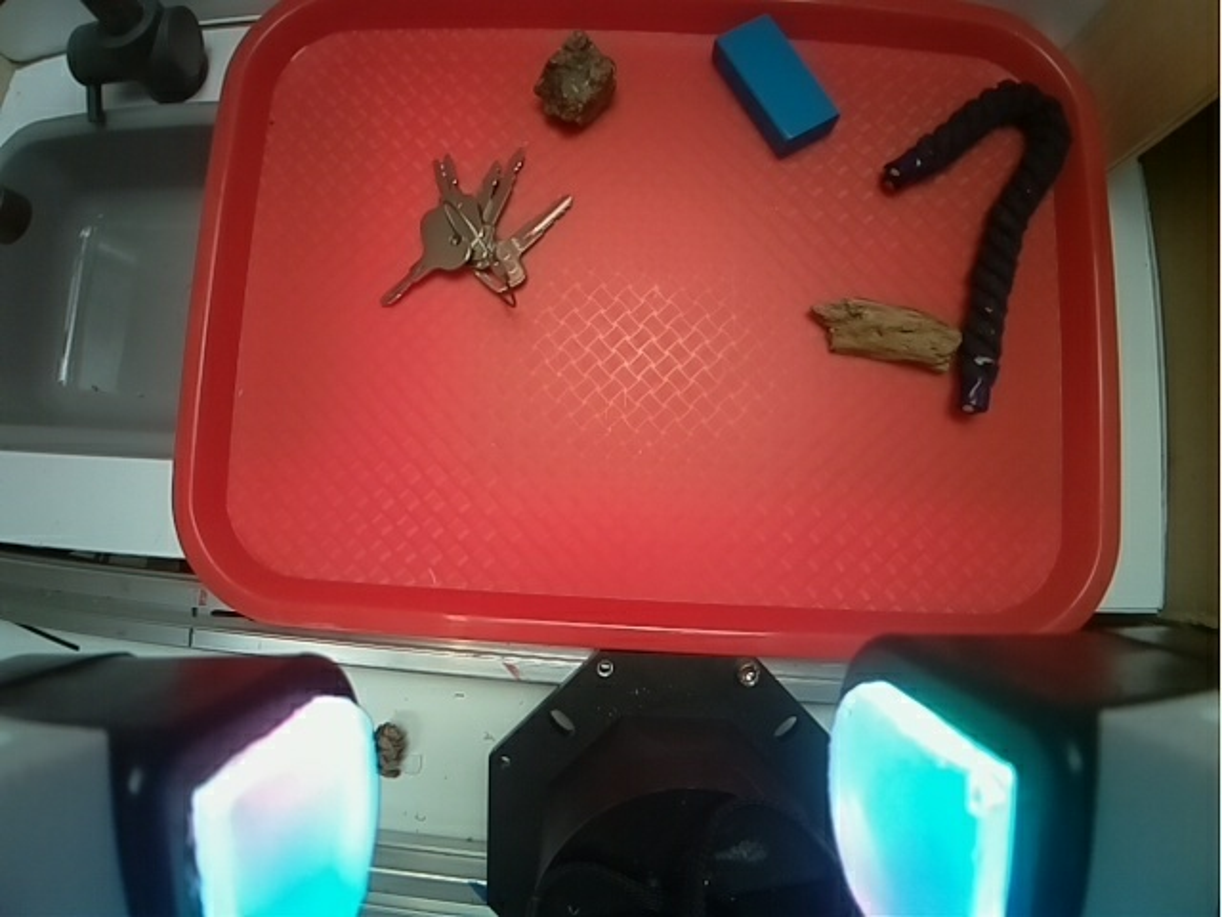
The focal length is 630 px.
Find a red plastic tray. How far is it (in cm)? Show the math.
Position in the image: (629, 553)
Opposite edges: (189, 330), (1114, 330)
Apparent size = 1114 - 189 = 925 px
Physical size ≈ 41.7 cm
Distance from the camera = focal length * physical size / apparent size = 630 * 41.7 / 925 = 28.4 cm
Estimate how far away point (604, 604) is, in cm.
27.3
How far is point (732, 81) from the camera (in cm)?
28.2
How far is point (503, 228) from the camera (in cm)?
28.4
